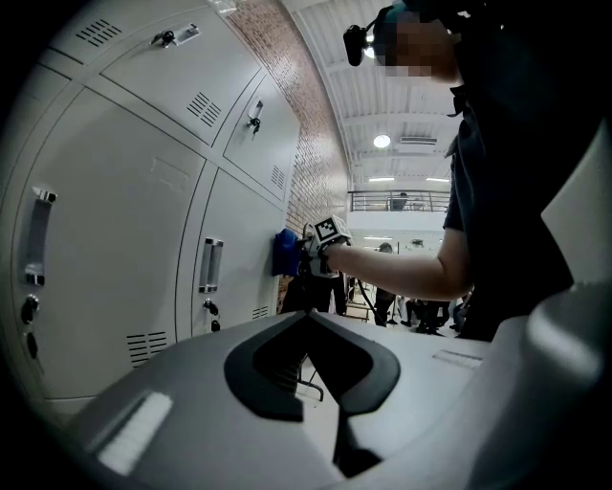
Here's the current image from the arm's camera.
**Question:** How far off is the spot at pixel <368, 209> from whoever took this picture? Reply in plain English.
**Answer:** About 181.8in from the camera.

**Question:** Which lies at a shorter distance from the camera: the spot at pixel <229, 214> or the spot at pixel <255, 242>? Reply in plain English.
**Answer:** Should be the spot at pixel <229, 214>.

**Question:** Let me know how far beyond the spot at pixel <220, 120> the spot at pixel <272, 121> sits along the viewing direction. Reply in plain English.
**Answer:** I'd say 6.6in.

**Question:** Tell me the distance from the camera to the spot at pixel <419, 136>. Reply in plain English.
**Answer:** Estimated at 117.7in.

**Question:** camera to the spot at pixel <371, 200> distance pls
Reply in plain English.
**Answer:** Maybe 181.0in.

